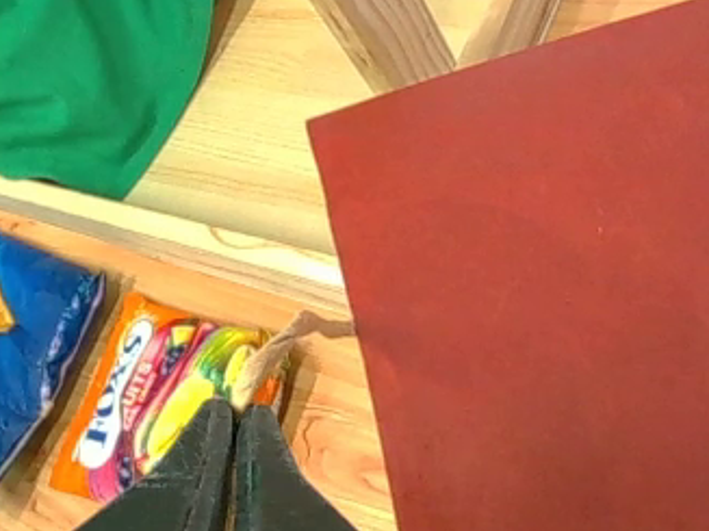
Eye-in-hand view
Does the gap between the lens and the spot at pixel (445,408) exceed 100 millimetres? Write 1 for yes and 0 for no. 1
Where along the depth axis is the spot at pixel (530,209), counting from the camera in millimeters? About 239 millimetres from the camera.
Which would the camera see as farther away: the spot at pixel (259,165) or the spot at pixel (623,371)? I think the spot at pixel (259,165).
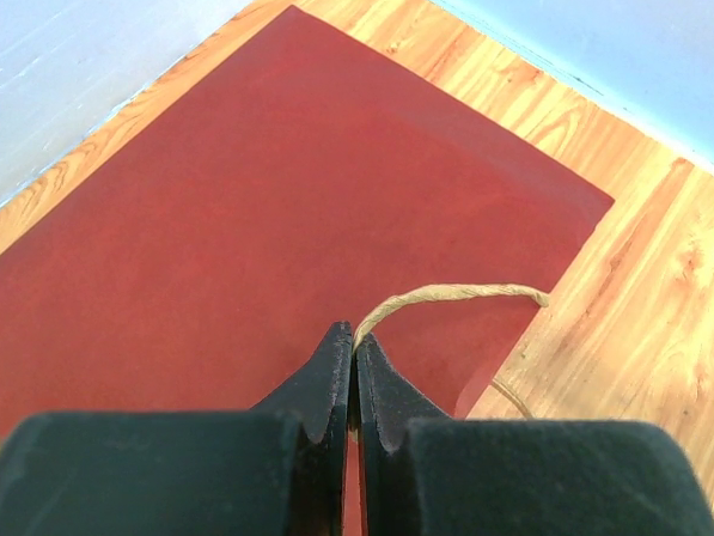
Does the gap between the lens and the spot at pixel (181,20) exceed 200 millimetres? Write 1 for yes and 0 for no. 1
Where along the depth axis is the spot at pixel (380,410), counting from the camera in millimeters? About 81 millimetres from the camera.
Which would the camera see as farther away: the spot at pixel (550,351) or the spot at pixel (233,49)? I think the spot at pixel (233,49).
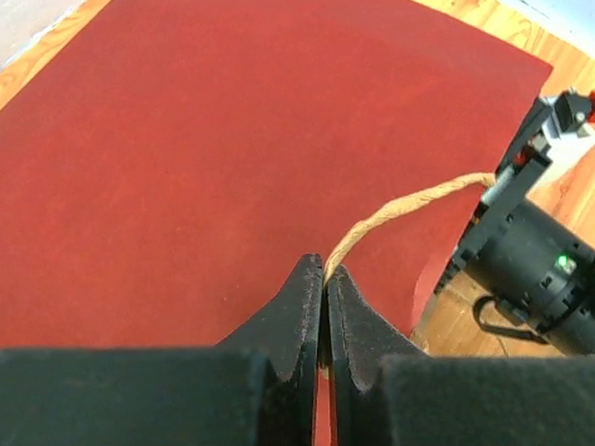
Does the gap between the lens and the spot at pixel (433,209) exceed 100 millimetres? Write 1 for yes and 0 for no. 1
Where along the depth axis is the spot at pixel (552,138), counting from the camera in millimeters? About 270 millimetres from the camera.
